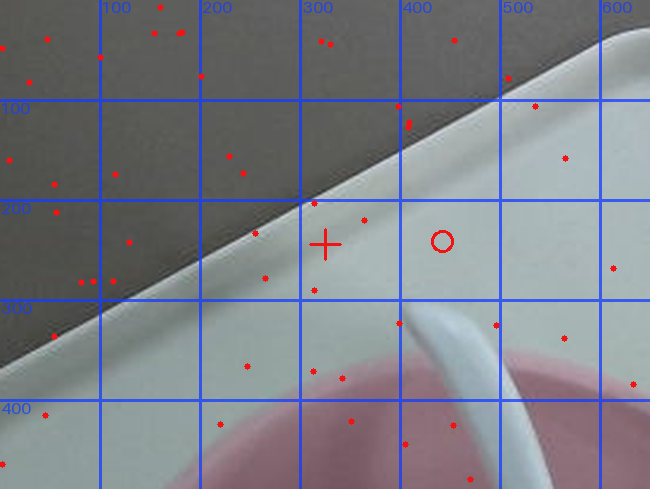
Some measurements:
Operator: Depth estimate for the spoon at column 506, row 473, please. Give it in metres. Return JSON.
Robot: {"answer_m": 0.173}
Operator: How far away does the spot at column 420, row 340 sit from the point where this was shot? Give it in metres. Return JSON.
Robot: {"answer_m": 0.185}
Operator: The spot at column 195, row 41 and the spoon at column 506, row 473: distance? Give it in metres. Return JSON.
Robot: {"answer_m": 0.196}
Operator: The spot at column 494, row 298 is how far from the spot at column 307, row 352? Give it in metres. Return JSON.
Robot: {"answer_m": 0.052}
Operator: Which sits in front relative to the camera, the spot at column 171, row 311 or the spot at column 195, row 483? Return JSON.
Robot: {"answer": "spot at column 195, row 483"}
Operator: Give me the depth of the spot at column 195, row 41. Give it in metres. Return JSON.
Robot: {"answer_m": 0.331}
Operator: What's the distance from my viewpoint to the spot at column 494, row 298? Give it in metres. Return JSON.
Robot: {"answer_m": 0.297}
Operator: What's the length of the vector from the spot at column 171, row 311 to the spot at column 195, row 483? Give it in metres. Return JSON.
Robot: {"answer_m": 0.096}
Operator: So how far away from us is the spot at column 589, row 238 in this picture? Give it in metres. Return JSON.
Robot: {"answer_m": 0.297}
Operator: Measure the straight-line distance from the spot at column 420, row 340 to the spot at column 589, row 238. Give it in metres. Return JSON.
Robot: {"answer_m": 0.127}
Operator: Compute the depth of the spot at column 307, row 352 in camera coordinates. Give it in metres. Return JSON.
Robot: {"answer_m": 0.302}
